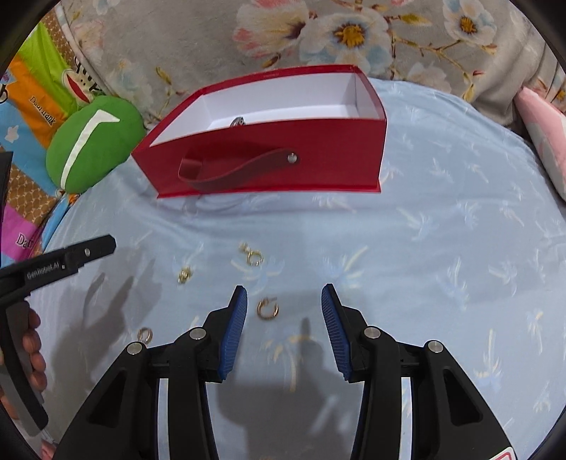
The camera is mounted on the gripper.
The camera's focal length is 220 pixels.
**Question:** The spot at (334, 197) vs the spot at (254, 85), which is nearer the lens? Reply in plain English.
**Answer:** The spot at (334, 197) is in front.

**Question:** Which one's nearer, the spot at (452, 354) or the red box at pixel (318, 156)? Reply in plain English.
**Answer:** Going with the spot at (452, 354).

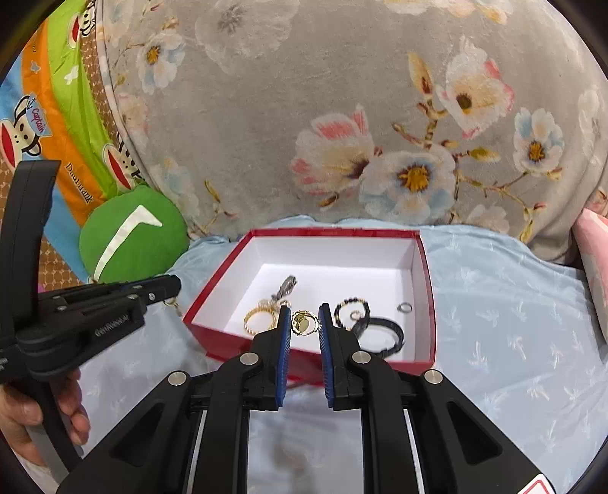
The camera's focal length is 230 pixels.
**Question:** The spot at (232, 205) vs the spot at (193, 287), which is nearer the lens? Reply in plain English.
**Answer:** The spot at (193, 287) is in front.

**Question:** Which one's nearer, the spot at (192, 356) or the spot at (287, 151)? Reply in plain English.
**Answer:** Going with the spot at (192, 356).

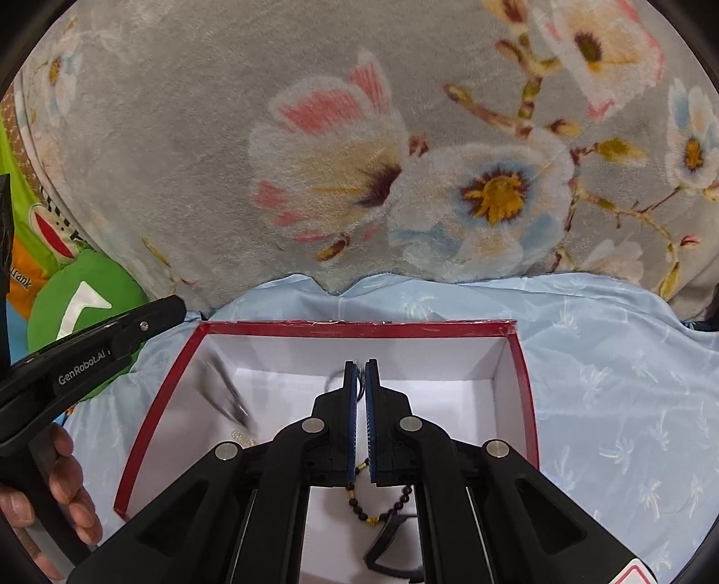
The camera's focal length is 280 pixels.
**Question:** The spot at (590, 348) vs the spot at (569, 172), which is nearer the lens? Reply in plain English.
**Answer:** The spot at (569, 172) is in front.

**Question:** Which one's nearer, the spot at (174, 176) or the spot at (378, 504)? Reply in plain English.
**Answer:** Going with the spot at (378, 504).

